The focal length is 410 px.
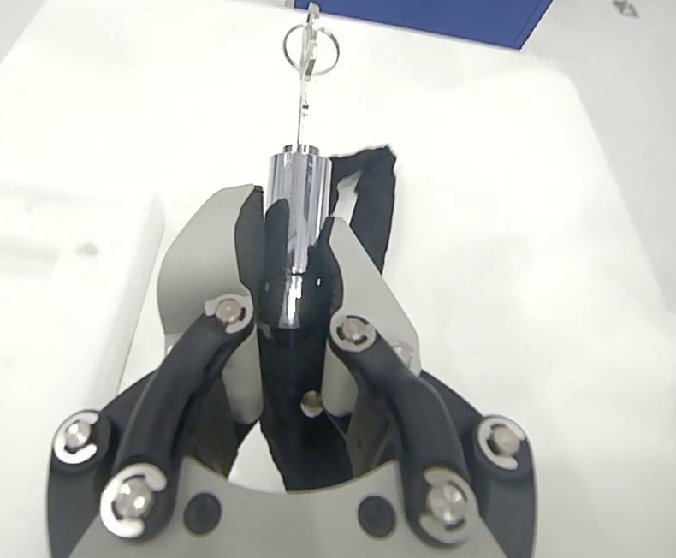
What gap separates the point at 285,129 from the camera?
0.351 m

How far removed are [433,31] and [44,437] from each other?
1147 mm

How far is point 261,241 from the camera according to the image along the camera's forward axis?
0.362 feet

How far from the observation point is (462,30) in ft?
3.287

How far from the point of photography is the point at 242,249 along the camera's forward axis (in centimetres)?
10.3

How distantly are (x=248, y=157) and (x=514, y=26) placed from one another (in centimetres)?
100.7

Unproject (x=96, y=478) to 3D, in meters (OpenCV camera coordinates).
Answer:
(-0.039, 0.033, 0.066)

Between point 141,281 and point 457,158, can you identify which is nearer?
point 141,281

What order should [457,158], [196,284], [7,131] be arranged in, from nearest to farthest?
[196,284]
[7,131]
[457,158]

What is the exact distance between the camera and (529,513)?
70 mm

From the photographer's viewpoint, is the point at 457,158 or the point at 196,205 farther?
the point at 457,158

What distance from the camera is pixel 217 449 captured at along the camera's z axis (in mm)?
86

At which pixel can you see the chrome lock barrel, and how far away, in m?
(298,194), 0.112 m

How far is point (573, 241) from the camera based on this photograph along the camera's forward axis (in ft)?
1.206

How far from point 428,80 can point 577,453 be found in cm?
35.3

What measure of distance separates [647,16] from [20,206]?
2843mm

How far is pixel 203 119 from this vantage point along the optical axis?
0.336m

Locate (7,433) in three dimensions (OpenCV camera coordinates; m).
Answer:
(-0.160, 0.077, 0.187)
